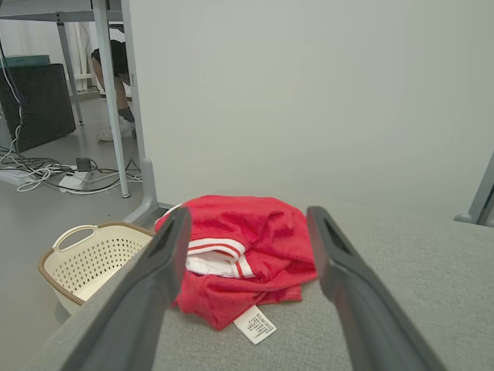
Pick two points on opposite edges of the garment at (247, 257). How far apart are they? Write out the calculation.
Real span ≈ 12.2 cm
Endpoints: (244, 311), (251, 196)
Span in the image = √((251 − 244)² + (311 − 196)²) = 115 px
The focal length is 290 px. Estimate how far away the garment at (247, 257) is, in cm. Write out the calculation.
Distance from the camera = focal length × real span / span in the image = 290 × 12.2 / 115 = 30.8 cm
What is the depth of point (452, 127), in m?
0.671
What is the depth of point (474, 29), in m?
0.581
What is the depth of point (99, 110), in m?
2.794
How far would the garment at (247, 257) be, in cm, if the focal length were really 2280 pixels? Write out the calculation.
Distance from the camera = focal length × real span / span in the image = 2280 × 12.2 / 115 = 241.9 cm
